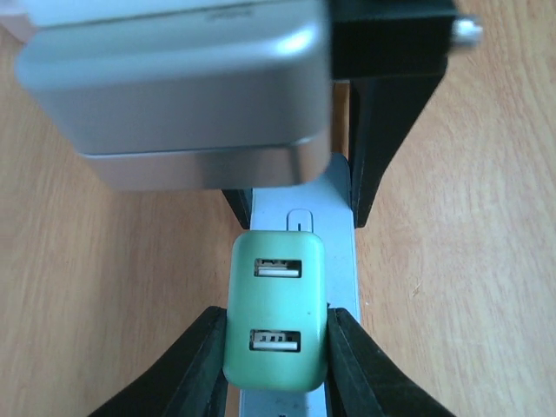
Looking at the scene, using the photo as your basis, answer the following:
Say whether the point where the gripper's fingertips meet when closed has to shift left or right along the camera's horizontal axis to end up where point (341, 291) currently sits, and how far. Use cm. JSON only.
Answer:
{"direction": "right", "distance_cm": 2.5}

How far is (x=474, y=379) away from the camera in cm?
14.0

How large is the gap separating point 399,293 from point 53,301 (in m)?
0.18

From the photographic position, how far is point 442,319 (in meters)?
0.15

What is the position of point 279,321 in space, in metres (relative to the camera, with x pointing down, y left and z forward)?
(0.029, -0.001, 0.084)

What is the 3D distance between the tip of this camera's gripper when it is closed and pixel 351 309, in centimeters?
4.2

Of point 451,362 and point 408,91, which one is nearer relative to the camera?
point 408,91

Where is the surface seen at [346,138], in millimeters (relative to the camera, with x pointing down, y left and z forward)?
(-37, -39, 187)

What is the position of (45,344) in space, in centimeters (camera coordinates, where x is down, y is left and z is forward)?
(7.1, 11.9, 17.4)

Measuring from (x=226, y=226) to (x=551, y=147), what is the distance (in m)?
0.17

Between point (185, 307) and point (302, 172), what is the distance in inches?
5.44

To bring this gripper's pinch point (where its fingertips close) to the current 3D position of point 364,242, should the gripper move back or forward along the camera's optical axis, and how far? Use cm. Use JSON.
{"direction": "forward", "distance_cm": 7.1}

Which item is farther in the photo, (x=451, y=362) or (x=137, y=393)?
(x=451, y=362)

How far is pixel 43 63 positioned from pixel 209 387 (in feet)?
0.24

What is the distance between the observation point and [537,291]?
14.7cm

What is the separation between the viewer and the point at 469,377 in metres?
0.14

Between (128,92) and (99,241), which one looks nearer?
(128,92)

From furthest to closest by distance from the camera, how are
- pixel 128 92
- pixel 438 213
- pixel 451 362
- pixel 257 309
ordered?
1. pixel 438 213
2. pixel 451 362
3. pixel 257 309
4. pixel 128 92

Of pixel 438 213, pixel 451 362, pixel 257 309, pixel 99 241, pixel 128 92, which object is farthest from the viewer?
pixel 99 241

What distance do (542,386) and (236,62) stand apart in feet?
0.57

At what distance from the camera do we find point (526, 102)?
177mm

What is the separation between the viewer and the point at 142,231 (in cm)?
18.7

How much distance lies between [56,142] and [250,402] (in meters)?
0.20

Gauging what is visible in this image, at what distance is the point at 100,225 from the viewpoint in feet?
0.63

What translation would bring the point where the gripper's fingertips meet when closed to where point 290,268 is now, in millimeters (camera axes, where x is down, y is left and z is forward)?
(-17, -3, -5)

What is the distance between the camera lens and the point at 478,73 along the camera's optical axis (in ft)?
0.62

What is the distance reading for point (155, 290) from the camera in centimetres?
17.5
